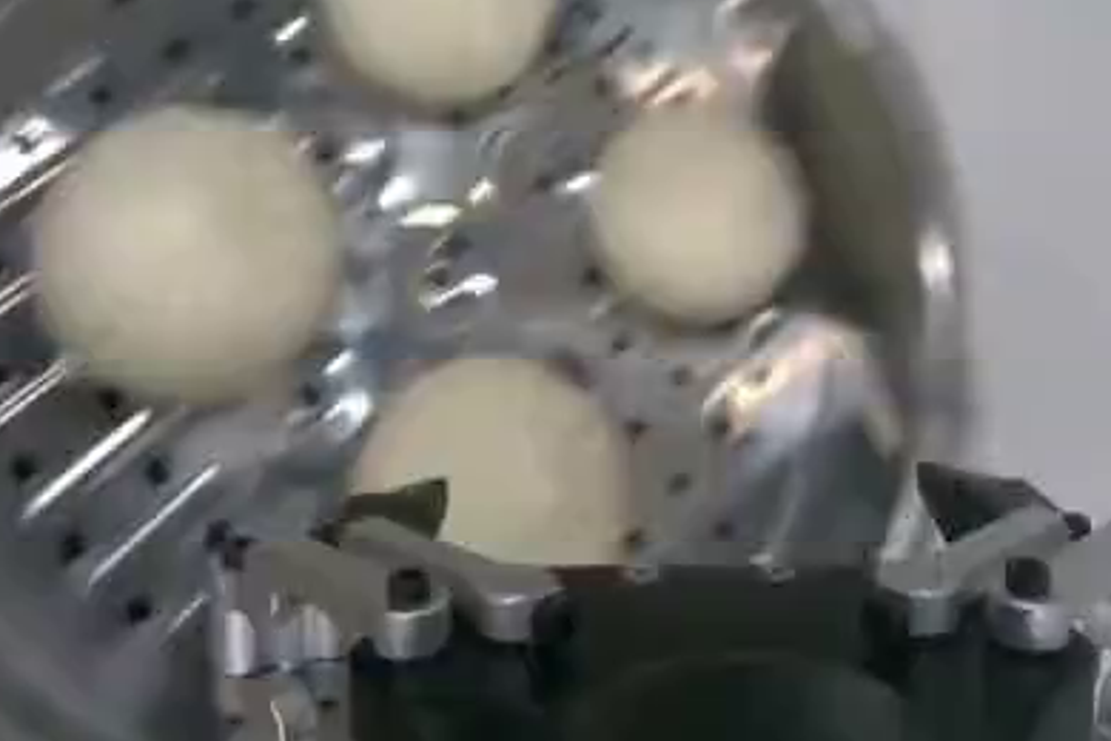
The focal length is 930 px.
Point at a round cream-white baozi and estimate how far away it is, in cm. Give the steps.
Position in the image: (183, 235)
Edge pixels: (185, 106), (185, 400)
Apparent span = 400 − 106 = 294 px
True span ≈ 7.4 cm
Depth = focal length × true span ÷ apparent span = 930 × 7.4 ÷ 294 = 23.4 cm
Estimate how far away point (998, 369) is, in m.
0.54
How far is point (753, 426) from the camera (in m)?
0.32
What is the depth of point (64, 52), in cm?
26.3
